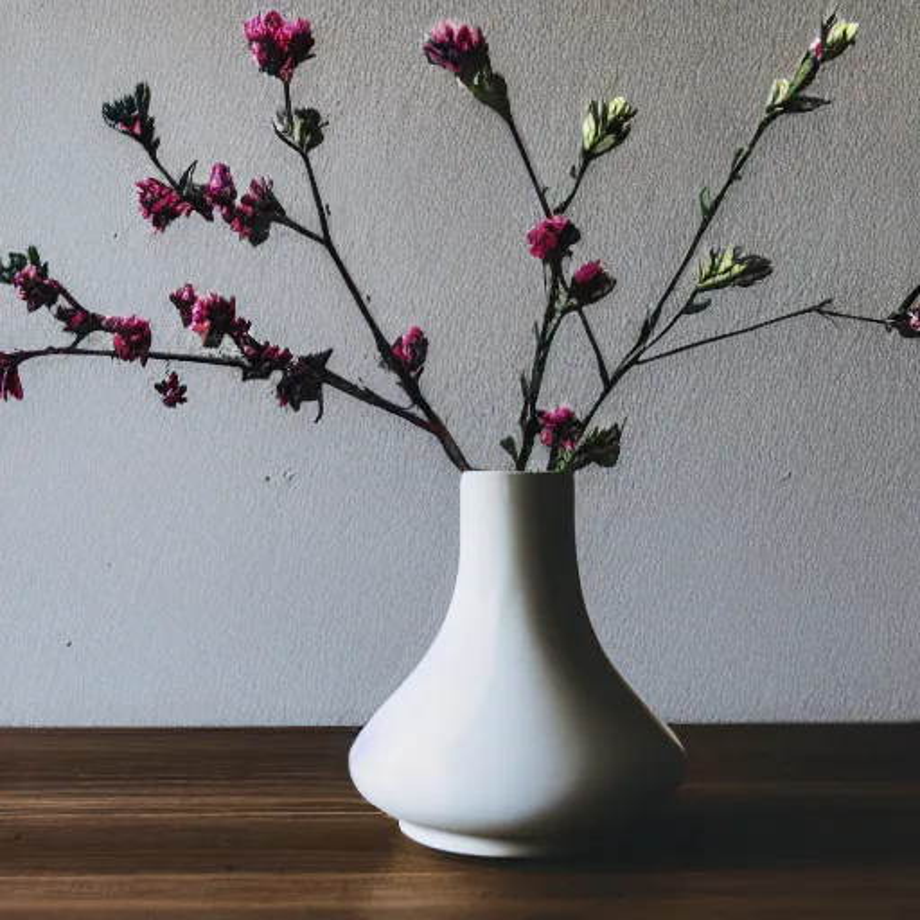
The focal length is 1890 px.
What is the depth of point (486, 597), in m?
1.045
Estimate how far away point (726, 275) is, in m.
1.026
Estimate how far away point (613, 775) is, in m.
1.004
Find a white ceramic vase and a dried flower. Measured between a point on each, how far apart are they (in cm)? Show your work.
White ceramic vase: pixel (514, 696), depth ≈ 101.8 cm
Dried flower: pixel (468, 61), depth ≈ 97.1 cm
Gap across the image ≈ 33.3 cm
Depth gap = 101.8 − 97.1 = 4.7 cm
Total distance = √(gap across the image² + depth gap²) = √(33.3² + 4.7²) = 33.6 cm
